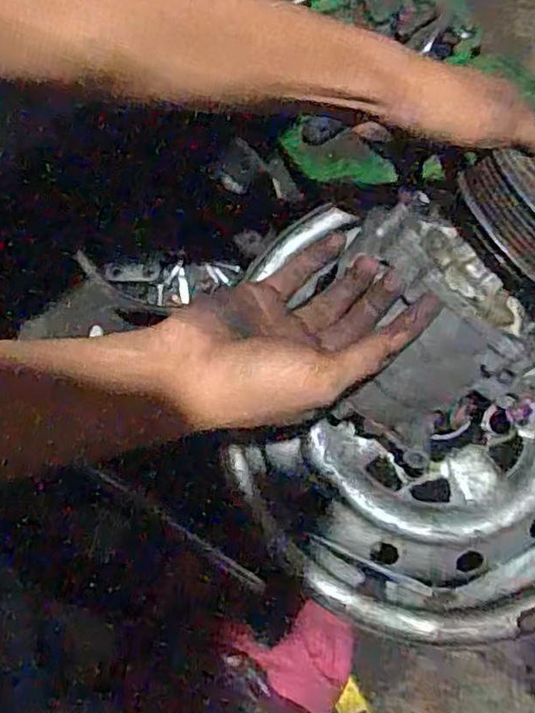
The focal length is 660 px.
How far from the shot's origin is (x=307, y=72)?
0.34 meters

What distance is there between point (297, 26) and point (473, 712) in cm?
61.3

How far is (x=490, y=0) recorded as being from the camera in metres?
0.75

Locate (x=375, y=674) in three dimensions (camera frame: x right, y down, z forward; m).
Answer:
(0.096, 0.286, 0.638)

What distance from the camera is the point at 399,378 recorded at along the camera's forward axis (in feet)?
1.40

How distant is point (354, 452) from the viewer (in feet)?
1.75

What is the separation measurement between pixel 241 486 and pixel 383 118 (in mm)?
289

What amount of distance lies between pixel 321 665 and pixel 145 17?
21.40 inches

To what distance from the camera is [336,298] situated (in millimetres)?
414

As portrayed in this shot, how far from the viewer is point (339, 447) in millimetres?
528

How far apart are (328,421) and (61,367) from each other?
0.872 ft

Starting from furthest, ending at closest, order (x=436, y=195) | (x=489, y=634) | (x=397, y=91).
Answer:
(x=489, y=634)
(x=436, y=195)
(x=397, y=91)

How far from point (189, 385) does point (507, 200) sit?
0.23 m

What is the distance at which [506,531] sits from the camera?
53.7cm

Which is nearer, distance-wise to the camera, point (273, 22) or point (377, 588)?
point (273, 22)

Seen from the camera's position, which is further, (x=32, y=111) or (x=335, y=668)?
(x=335, y=668)

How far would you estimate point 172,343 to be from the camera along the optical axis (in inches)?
13.03

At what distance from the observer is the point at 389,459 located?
542 millimetres

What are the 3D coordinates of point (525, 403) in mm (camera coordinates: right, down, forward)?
(204, 34, 542)

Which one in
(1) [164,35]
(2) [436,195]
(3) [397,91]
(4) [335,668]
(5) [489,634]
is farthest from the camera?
(4) [335,668]

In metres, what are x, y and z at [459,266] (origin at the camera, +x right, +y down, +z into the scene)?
(0.116, -0.057, 0.403)

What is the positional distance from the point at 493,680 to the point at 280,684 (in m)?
0.21

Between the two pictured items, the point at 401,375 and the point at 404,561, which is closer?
the point at 401,375
